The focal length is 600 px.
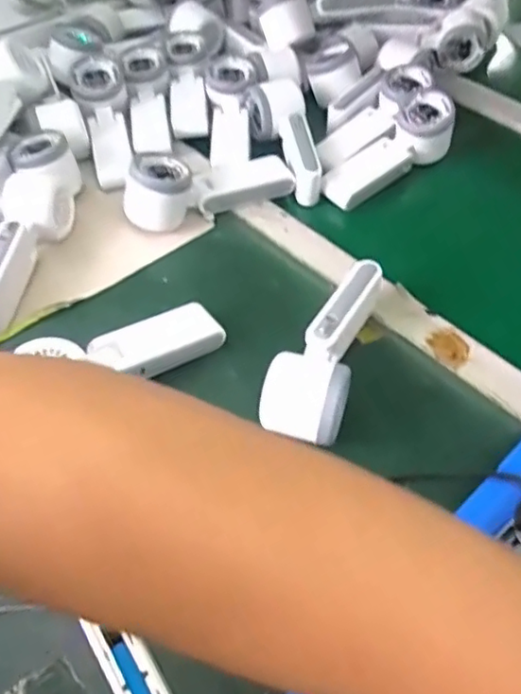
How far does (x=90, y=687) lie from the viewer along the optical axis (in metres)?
0.34

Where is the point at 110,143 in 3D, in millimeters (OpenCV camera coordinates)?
(-163, -220, 669)

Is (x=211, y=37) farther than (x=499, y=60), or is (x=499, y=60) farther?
(x=499, y=60)

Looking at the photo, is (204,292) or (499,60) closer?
(204,292)

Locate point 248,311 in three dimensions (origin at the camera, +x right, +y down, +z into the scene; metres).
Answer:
(-0.011, -0.032, 0.548)

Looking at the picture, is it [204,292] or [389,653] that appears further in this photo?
[204,292]

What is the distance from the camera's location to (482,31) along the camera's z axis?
78.8 cm

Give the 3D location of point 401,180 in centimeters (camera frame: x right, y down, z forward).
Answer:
(15.4, -18.2, 67.1)

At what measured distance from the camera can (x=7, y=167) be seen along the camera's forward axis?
1.969 feet

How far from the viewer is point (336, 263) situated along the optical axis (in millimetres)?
601

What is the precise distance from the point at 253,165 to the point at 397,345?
0.855ft

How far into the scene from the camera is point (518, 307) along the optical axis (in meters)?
0.67

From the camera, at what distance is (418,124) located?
0.65 m

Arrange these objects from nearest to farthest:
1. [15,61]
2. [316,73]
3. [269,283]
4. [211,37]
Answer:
[269,283], [15,61], [316,73], [211,37]

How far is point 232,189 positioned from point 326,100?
0.626 ft

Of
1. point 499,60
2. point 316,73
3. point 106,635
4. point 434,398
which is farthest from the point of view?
point 499,60

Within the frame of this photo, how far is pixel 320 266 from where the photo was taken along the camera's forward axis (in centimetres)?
58.9

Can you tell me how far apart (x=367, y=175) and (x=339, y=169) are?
0.094 feet

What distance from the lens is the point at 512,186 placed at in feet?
2.19

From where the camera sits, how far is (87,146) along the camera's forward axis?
0.69 m

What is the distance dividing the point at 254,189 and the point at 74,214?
181mm

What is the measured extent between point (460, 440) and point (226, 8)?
726mm

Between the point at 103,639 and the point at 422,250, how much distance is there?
1.675 feet
